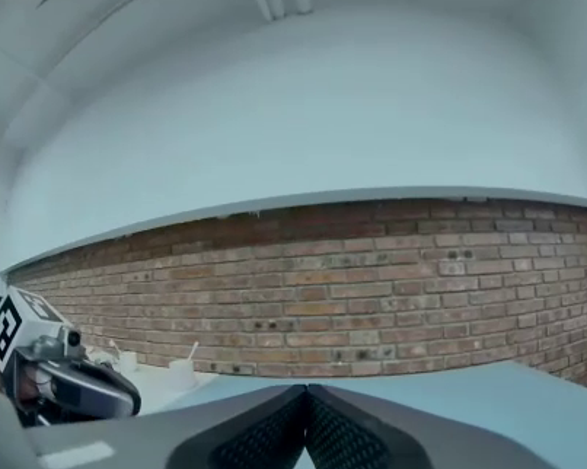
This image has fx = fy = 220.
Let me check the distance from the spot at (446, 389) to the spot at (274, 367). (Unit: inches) Roughly 23.5 inches in a straight line.
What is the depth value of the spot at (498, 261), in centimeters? It's roughly 64.4 centimeters from the lens.
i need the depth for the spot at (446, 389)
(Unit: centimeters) 44.6 centimeters from the camera.
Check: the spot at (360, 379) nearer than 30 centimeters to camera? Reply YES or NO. NO
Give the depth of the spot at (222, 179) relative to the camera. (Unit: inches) Maybe 33.5 inches.
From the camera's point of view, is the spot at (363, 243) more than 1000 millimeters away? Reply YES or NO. NO
